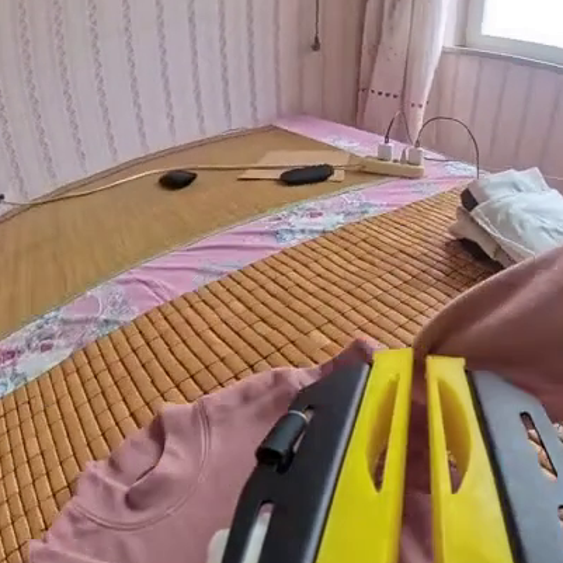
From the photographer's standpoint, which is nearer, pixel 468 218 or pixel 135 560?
pixel 135 560

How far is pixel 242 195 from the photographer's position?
46.20 inches

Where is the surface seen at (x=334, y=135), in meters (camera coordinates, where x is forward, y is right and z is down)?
(1.684, 0.197, -0.630)

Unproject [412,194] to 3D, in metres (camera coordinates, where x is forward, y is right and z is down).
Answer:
(1.087, 0.356, -0.256)

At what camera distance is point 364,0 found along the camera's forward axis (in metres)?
1.78

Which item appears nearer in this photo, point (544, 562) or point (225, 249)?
point (544, 562)

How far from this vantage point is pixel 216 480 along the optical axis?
1.389 ft

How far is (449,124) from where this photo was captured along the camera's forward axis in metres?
1.84

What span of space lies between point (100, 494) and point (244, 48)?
1829 millimetres

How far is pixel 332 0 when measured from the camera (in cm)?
173.7

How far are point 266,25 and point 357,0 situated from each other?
49.2 centimetres

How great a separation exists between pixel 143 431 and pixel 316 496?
1.625 ft

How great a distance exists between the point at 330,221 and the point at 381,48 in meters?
1.35

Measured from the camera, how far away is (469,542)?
5.5 cm

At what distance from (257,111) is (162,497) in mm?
1831

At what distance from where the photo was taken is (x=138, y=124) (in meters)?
1.67

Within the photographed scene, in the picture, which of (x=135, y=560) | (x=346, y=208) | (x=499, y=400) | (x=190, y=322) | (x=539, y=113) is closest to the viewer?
(x=499, y=400)

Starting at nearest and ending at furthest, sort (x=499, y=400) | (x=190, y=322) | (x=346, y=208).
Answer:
(x=499, y=400) → (x=190, y=322) → (x=346, y=208)

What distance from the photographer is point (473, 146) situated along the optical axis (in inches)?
69.64

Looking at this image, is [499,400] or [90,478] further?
[90,478]

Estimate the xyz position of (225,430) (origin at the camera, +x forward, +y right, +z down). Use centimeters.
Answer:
(47.8, -7.6, 17.7)

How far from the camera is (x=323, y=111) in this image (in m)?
2.06

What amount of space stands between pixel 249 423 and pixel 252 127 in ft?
5.67
